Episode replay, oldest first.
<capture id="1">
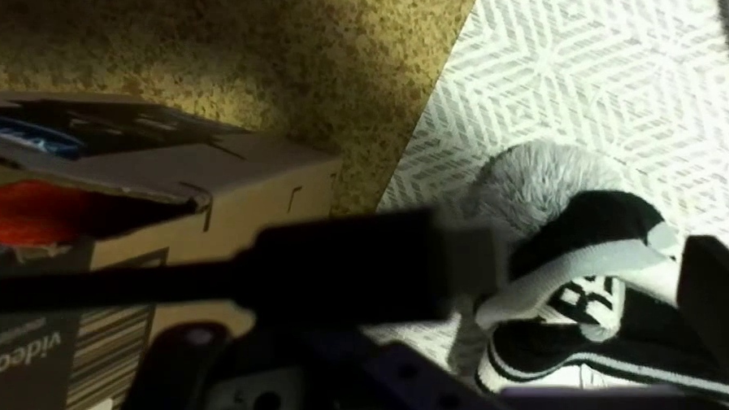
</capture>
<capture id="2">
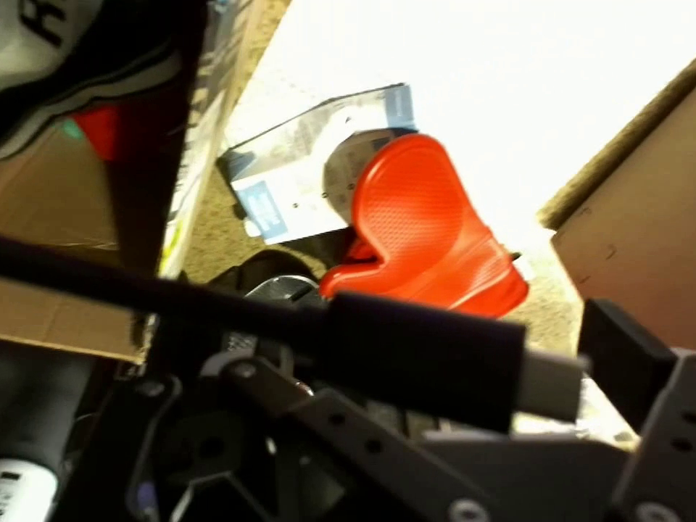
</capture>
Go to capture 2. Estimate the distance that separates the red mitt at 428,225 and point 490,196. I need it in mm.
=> approximately 118 mm
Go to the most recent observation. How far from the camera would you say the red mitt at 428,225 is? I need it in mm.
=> approximately 539 mm
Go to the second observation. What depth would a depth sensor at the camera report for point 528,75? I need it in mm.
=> approximately 520 mm
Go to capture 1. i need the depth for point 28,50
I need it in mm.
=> approximately 425 mm
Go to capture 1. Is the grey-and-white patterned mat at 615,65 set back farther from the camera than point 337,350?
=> yes
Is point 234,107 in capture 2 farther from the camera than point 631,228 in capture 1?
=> yes
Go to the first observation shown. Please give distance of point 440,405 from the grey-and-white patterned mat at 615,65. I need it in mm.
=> approximately 318 mm
